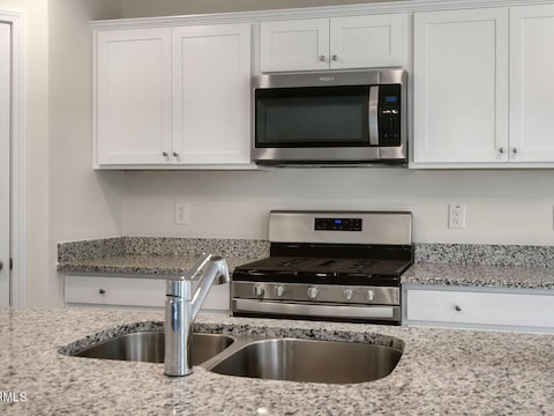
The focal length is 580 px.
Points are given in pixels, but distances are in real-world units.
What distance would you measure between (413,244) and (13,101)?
2.16m

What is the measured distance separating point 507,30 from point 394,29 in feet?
1.72

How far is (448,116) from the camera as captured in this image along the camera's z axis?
274cm

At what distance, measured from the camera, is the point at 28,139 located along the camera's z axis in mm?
2970

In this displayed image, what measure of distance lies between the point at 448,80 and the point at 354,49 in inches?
19.1

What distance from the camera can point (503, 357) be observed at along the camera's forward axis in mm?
1209

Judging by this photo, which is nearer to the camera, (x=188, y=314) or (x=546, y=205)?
(x=188, y=314)

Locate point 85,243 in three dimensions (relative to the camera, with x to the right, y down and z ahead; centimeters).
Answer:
(-104, 19, 325)

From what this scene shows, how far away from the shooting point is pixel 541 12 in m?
2.62

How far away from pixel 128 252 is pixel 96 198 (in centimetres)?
41

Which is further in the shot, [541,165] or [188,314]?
[541,165]

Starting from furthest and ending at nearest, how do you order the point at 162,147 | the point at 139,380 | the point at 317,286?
1. the point at 162,147
2. the point at 317,286
3. the point at 139,380

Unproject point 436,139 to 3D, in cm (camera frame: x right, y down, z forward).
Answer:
(77, -33, 276)

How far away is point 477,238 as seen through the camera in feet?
9.95

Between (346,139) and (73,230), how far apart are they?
5.04ft

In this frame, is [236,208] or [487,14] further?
[236,208]

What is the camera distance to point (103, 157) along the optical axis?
3.29 m

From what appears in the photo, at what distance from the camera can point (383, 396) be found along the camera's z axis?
969mm

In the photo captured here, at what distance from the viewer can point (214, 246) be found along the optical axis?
11.3ft

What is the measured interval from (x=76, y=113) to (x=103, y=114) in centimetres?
14

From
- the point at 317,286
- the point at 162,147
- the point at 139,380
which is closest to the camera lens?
the point at 139,380

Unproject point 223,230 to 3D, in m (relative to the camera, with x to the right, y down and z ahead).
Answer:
(-0.32, 0.13, 3.46)

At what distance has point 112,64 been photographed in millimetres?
3262
